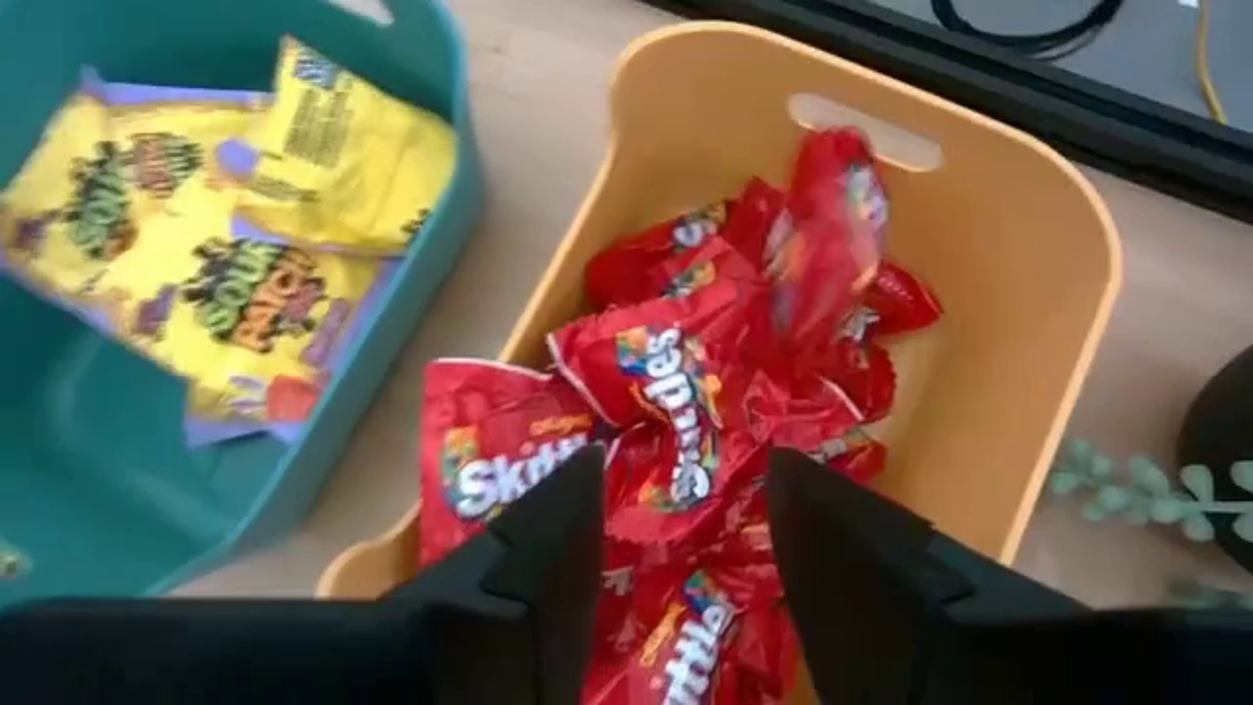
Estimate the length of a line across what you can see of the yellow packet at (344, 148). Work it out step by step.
Physical span ≈ 5.9 cm
Endpoints: (296, 240), (377, 88)
Span in the image = √((377 - 296)² + (240 - 88)²) = 172 px
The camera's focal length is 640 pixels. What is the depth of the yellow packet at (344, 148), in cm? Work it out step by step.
Distance = focal length × physical span / span in the image = 640 × 5.9 / 172 = 22.0 cm
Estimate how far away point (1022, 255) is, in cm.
18.0
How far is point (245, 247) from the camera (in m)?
0.208
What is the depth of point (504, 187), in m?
0.257
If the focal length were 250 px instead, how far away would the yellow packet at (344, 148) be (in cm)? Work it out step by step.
Distance = focal length × physical span / span in the image = 250 × 5.9 / 172 = 8.6 cm
